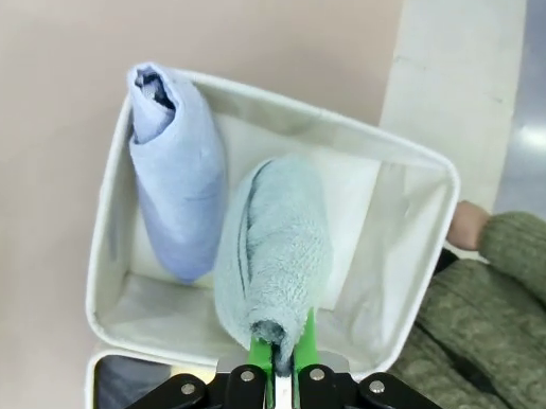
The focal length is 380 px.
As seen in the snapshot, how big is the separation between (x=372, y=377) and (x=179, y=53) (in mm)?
372

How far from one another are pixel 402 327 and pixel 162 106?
0.283 meters

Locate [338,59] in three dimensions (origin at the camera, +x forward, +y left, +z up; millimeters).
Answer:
(410, -73, 164)

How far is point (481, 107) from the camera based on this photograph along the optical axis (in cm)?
140.3

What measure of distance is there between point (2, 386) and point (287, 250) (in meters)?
0.516

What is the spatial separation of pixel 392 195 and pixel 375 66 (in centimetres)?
15.4

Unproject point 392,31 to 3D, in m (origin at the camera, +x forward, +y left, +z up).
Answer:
(0.414, -0.142, 0.208)

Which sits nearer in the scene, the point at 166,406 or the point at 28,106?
the point at 166,406

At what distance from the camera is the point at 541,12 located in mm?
1394

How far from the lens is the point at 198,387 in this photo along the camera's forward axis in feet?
0.317

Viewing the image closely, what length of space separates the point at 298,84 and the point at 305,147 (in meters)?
0.071

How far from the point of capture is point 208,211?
31.6 centimetres

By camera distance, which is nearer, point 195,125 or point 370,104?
point 195,125

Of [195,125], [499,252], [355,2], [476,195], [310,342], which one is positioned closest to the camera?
[310,342]

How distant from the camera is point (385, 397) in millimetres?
90

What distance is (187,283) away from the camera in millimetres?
406

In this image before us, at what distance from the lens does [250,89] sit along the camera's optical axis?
263 mm

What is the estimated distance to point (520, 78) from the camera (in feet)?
4.673

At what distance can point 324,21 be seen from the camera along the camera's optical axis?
0.399 meters

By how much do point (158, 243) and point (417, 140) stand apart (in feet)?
4.076

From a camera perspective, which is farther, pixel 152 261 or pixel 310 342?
pixel 152 261

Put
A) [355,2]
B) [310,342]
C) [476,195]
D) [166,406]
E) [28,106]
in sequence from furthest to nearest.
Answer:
[476,195]
[355,2]
[28,106]
[310,342]
[166,406]

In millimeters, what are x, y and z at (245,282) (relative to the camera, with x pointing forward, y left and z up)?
(149, 11, -31)
